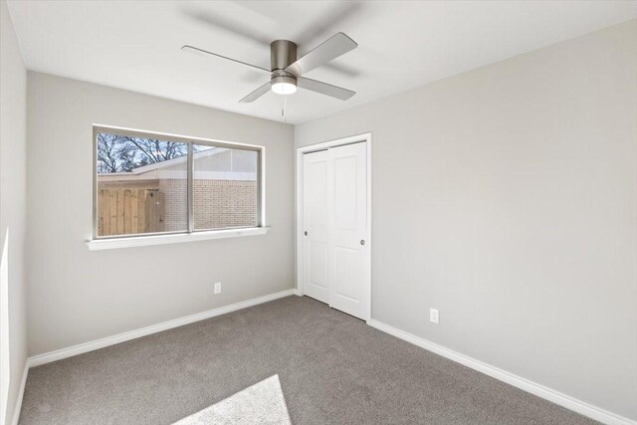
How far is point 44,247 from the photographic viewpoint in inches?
98.3

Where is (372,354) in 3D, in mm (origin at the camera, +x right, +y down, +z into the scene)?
(480, 1259, 2678)

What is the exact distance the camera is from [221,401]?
81.4 inches

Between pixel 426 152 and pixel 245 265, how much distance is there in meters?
2.47

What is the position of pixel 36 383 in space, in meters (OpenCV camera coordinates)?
(-2.07, 1.26, 2.22)

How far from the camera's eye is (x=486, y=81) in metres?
2.35

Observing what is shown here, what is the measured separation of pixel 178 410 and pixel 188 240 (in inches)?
66.7

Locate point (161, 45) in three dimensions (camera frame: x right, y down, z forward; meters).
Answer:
(-1.06, -1.13, 2.04)

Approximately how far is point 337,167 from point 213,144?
150 cm

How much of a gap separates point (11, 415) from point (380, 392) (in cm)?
223

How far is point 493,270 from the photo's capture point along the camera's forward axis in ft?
7.70

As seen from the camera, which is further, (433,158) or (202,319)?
(202,319)

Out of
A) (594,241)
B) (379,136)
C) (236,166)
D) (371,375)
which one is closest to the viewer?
(594,241)

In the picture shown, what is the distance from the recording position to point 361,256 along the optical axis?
3.41 metres

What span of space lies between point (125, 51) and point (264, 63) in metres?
0.96

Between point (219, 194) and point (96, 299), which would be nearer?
point (96, 299)

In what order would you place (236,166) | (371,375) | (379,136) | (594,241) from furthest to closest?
1. (236,166)
2. (379,136)
3. (371,375)
4. (594,241)

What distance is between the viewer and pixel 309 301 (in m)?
4.02

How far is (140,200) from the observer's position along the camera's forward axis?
10.2 feet

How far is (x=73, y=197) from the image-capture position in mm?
2623

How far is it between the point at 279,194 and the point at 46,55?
254 cm

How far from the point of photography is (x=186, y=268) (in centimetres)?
331

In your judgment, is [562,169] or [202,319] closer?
[562,169]
